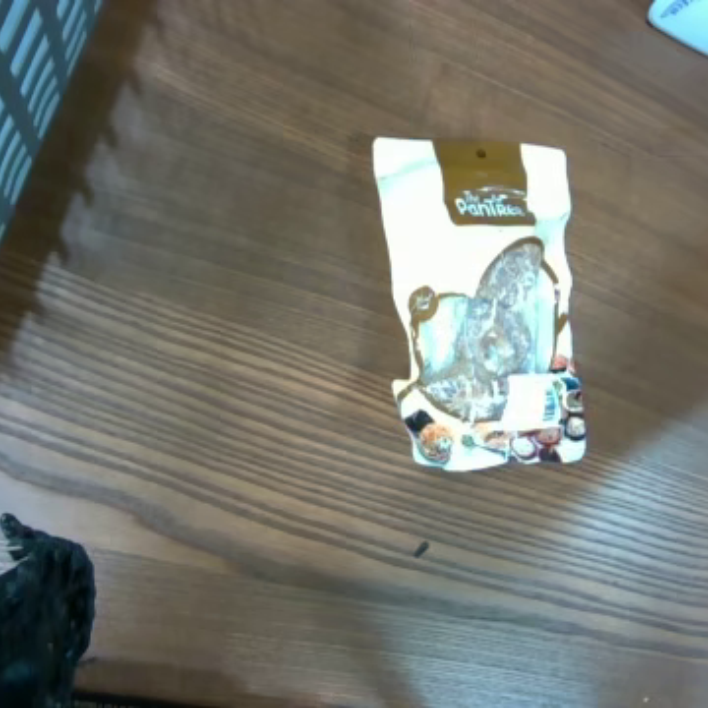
the packet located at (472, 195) lateral offset from jaws - Right 4.1 cm
the packet approach depth from the gripper tips - 36.1 cm
